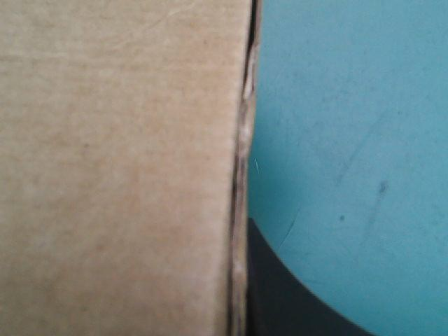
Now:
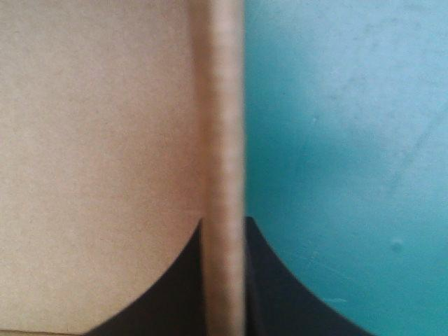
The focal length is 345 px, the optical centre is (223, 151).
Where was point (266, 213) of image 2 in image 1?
[268, 193]
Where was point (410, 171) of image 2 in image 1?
[347, 172]
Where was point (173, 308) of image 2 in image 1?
on the gripper
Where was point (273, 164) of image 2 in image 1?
[275, 163]
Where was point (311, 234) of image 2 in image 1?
[293, 208]
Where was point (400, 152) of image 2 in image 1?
[342, 161]
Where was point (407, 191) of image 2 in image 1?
[346, 184]
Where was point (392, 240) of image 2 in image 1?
[339, 213]
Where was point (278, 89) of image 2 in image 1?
[280, 123]
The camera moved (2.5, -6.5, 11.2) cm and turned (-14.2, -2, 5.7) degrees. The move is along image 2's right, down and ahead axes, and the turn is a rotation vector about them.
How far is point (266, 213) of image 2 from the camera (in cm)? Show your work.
Same point in image 1: (268, 193)
Lens distortion: small
Without the rotation = (268, 193) rotated by (14.2, 2, -5.7) degrees = (280, 102)
Disparity in y = 102 − 213 = -111 px
Pixels from centre = 102 − 151 = -49 px
Depth = (focal length × move down − pixels from centre × move ahead) / disparity = (345 × (-6.5) − (-49) × 11.2) / (-111) = (-2242.5 − (-548.8)) / (-111) = -1693.7 / (-111) = 15.3 cm
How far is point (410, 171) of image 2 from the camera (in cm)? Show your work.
Same point in image 1: (347, 172)
Lens distortion: small
Without the rotation = (347, 172) rotated by (14.2, 2, -5.7) degrees = (361, 72)
Disparity in y = 72 − 171 = -99 px
Pixels from centre = 72 − 151 = -79 px
Depth = (focal length × move down − pixels from centre × move ahead) / disparity = (345 × (-6.5) − (-79) × 11.2) / (-99) = (-2242.5 − (-884.8)) / (-99) = -1357.7 / (-99) = 13.7 cm
